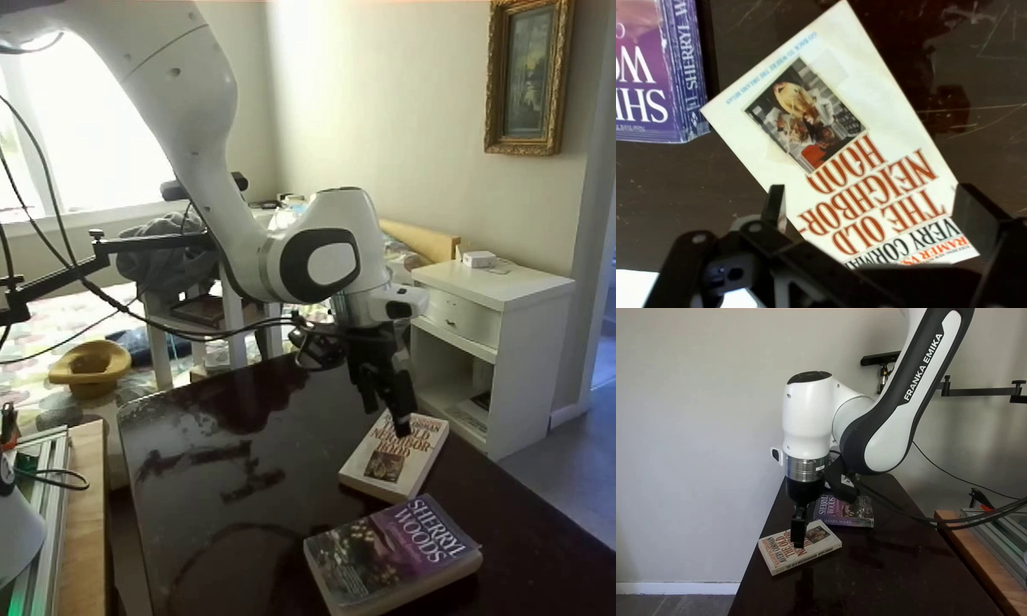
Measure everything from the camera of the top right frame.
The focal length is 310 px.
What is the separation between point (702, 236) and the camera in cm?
10.7

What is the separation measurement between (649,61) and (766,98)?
0.068 meters

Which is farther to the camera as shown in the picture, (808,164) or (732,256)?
(808,164)

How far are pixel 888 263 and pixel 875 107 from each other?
0.110m

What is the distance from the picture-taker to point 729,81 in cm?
20.5

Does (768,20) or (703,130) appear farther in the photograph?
(703,130)

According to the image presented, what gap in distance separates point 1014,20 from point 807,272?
0.169 metres

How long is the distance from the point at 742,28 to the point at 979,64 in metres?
0.140

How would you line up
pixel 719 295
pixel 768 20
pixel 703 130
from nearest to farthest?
pixel 719 295 → pixel 768 20 → pixel 703 130

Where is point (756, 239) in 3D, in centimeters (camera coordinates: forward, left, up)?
(10.8, 2.3, -3.0)

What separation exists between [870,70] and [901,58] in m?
0.026

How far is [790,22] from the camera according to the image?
186 millimetres

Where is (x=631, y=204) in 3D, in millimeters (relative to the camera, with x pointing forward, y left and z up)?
(262, 161, -43)

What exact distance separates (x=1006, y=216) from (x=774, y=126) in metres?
0.127

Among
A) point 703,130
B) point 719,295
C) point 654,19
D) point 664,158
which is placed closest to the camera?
point 719,295

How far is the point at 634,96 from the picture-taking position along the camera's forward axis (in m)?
0.183

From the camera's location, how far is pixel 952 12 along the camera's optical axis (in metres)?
0.171

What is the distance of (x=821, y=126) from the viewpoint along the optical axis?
0.611 ft

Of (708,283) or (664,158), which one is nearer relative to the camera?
(708,283)

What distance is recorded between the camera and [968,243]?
0.664ft

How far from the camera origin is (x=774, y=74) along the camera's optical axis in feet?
0.582

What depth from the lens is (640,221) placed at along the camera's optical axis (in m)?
0.269

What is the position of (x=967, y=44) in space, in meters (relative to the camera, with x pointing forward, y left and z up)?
(0.176, -0.081, 0.060)
